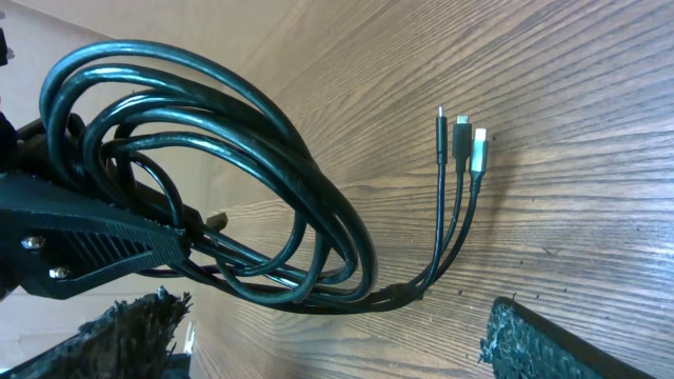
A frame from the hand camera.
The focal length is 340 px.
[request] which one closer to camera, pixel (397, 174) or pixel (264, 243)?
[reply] pixel (397, 174)
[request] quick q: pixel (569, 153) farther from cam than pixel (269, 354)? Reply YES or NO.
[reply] NO.
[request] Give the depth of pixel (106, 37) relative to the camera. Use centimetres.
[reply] 83.6
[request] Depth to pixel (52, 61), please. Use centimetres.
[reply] 80.3
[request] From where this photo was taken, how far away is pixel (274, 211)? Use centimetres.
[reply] 58.4
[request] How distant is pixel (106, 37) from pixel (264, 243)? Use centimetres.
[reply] 68.6
